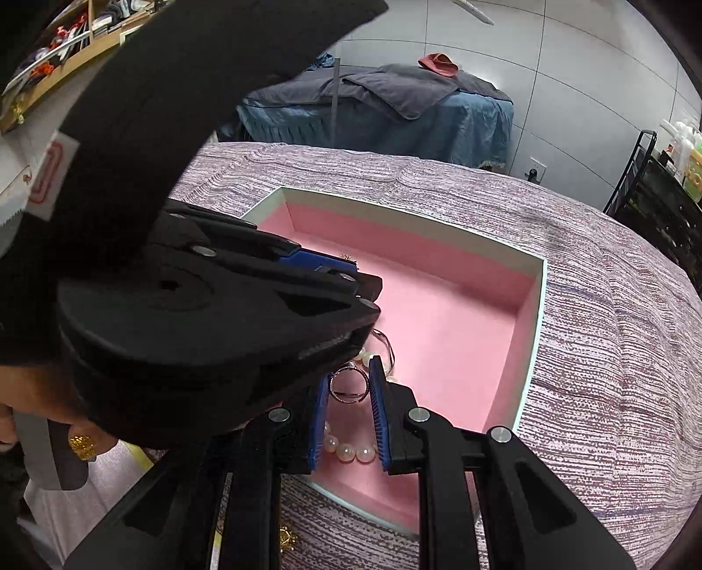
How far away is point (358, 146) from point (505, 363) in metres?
0.745

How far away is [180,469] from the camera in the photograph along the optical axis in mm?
47

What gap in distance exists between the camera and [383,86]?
548 millimetres

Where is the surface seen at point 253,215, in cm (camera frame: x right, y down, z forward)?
(-7.1, -5.8, 18.3)

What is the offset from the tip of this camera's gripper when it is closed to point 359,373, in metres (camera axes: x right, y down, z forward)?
(0.004, 0.007, 0.016)

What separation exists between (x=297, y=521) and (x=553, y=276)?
0.238m

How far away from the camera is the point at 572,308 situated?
149mm

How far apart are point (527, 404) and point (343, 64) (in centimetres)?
192.1

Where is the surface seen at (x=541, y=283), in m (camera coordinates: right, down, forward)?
(0.098, -0.006, 0.113)

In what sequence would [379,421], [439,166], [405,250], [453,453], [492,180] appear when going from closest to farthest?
[453,453] < [379,421] < [405,250] < [492,180] < [439,166]

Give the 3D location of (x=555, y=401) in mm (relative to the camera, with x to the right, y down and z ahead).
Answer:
(122, 63, 116)

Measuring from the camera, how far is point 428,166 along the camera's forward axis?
11.37 inches

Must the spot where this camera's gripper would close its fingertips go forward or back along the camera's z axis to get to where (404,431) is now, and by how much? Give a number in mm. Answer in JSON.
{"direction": "back", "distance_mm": 57}

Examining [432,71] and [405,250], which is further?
[432,71]

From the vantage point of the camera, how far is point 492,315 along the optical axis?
0.516ft

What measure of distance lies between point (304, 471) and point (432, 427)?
3.9 cm

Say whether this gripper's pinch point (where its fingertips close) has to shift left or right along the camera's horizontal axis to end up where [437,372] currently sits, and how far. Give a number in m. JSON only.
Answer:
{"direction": "right", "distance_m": 0.047}

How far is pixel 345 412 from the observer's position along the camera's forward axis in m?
0.134

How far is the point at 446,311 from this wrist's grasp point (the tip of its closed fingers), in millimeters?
74

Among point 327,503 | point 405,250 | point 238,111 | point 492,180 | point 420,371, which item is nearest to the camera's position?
point 327,503

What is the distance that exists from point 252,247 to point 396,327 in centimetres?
9.6

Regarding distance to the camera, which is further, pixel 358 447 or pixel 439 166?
pixel 439 166

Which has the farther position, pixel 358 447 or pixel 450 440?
pixel 358 447

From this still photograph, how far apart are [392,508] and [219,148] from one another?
0.533 meters

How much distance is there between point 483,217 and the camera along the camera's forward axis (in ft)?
0.715

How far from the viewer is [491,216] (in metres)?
0.218

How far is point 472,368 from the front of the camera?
140 millimetres
